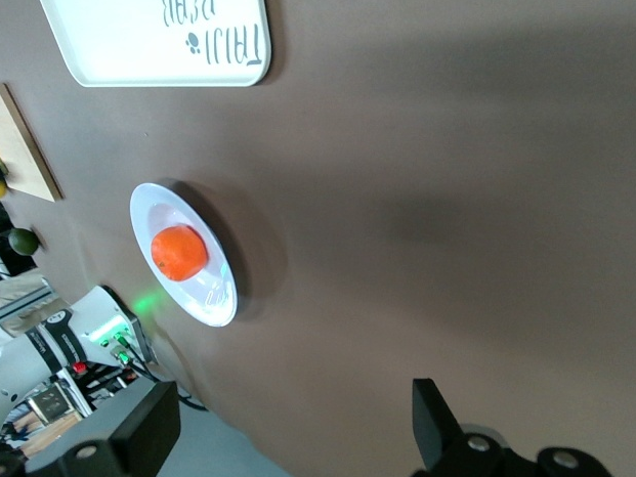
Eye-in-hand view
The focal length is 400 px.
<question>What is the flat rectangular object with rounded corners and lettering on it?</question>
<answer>It is a white tray with writing and a paw print on it.</answer>
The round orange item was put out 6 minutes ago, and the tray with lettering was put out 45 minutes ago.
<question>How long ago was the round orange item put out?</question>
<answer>It was put out 6 minutes ago.</answer>
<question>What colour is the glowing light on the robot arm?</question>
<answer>Bright green</answer>
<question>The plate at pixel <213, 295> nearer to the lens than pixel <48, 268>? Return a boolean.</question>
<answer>true</answer>
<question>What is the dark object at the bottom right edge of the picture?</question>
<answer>It is a black gripper finger with metal bolts.</answer>
